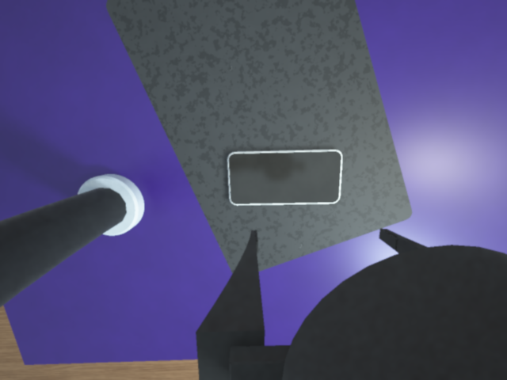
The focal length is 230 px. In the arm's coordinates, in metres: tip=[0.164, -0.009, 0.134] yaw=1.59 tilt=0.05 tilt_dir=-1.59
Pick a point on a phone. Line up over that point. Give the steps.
Phone: pixel (284, 176)
Where the gripper would land: (289, 187)
Error right in the image ≈ -0.007 m
Error up in the image ≈ 0.015 m
Image right, in the arm's axes = (cos(yaw), sin(yaw)) = (cos(1.59), sin(1.59)) = (-0.019, 1.000)
Image up, in the arm's axes = (-sin(yaw), cos(yaw)) = (-1.000, -0.019)
Move = error right × image right + error up × image up = -0.007 × (-0.019, 1.000) + 0.015 × (-1.000, -0.019) = (-0.015, -0.007) m
Goal = tip + move = (0.164, -0.009) + (-0.015, -0.007) = (0.149, -0.016) m
Distance to move = √((-0.015)² + (-0.007)²) = 0.017 m
Lined up already (within 0.02 m)? 0.017 < 0.02, so yes
